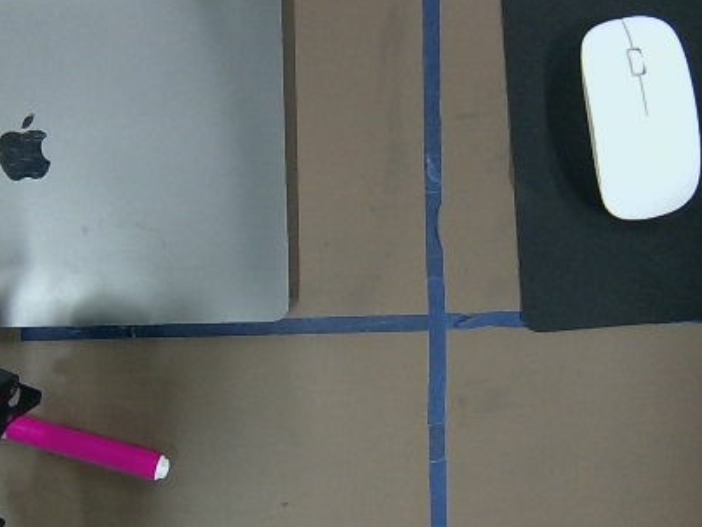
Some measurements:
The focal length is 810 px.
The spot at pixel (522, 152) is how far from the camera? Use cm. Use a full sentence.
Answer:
The z-distance from the camera to the spot at pixel (522, 152) is 48.0 cm.
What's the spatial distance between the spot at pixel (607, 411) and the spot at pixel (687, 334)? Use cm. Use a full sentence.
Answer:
The spot at pixel (607, 411) and the spot at pixel (687, 334) are 6.5 cm apart.
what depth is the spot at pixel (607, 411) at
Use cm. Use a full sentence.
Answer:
The distance between the lens and the spot at pixel (607, 411) is 49.2 cm.
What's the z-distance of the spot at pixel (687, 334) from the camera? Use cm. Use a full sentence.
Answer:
The distance between the camera and the spot at pixel (687, 334) comes out to 49.2 cm.
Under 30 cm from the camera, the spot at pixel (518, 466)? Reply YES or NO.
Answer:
NO
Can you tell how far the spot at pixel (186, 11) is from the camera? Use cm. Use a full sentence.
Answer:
The spot at pixel (186, 11) appears at a camera distance of 46.4 cm.
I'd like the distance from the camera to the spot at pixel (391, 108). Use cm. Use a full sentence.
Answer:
The distance from the camera to the spot at pixel (391, 108) is 47.6 cm.
